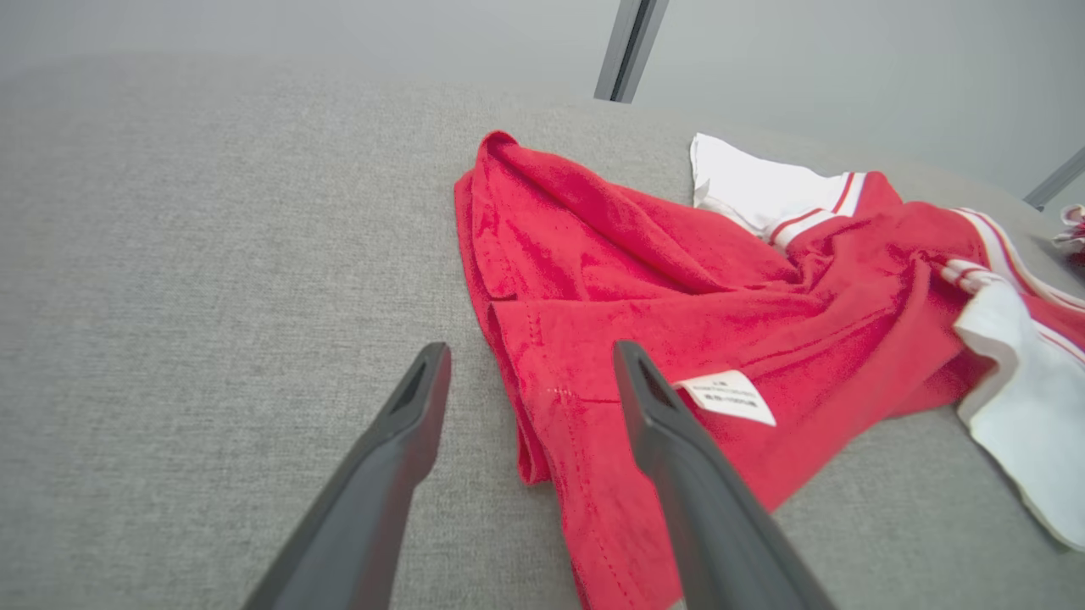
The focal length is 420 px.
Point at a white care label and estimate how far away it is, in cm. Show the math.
Pixel: (725, 395)
Edge pixels: (680, 381), (764, 400)
Apparent size = sqrt((764 - 680)^2 + (400 - 381)^2) = 86 px
True size: about 2.6 cm
Depth = focal length * true size / apparent size = 420 * 2.6 / 86 = 12.7 cm
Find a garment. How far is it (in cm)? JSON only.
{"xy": [781, 286], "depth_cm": 19.0}
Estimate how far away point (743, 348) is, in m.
0.162
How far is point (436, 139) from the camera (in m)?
0.261
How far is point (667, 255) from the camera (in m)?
0.198
